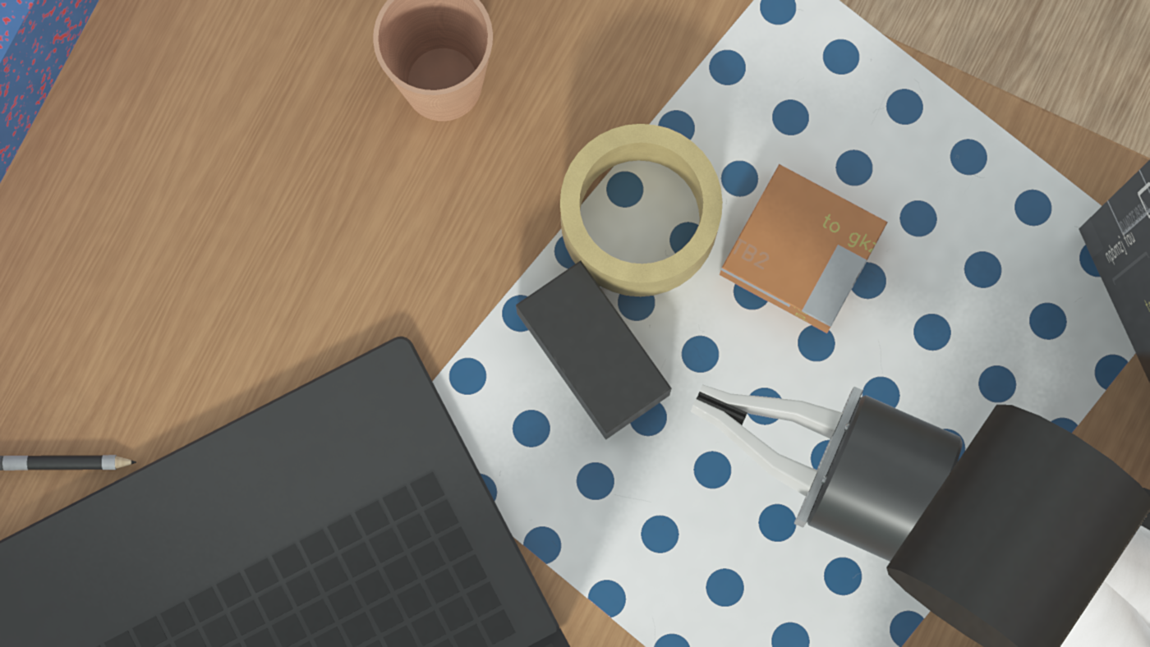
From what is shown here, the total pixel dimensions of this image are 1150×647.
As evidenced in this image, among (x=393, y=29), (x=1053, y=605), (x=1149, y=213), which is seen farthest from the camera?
(x=393, y=29)

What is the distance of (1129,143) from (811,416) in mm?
922

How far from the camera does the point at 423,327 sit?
1.480 metres

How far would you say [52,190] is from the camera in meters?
1.495

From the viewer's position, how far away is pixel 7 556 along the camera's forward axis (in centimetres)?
144.5

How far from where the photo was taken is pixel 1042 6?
2178 millimetres

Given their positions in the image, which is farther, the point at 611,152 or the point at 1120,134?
the point at 1120,134

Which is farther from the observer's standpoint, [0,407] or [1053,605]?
[0,407]

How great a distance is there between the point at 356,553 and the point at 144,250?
0.776 feet

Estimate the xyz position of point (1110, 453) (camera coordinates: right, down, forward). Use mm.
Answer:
(333, 81, 1466)

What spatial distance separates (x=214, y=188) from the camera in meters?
1.495

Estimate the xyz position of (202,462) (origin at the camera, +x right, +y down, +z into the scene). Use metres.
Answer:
(-0.230, 0.086, 1.454)

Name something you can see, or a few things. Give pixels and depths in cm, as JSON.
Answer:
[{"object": "cup", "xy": [435, 52], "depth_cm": 150.5}]

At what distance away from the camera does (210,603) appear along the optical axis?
4.722 ft

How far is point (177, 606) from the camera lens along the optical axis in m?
1.439

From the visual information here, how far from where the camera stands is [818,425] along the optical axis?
1342 mm

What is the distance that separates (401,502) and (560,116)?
266mm

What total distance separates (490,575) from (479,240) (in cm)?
21.2
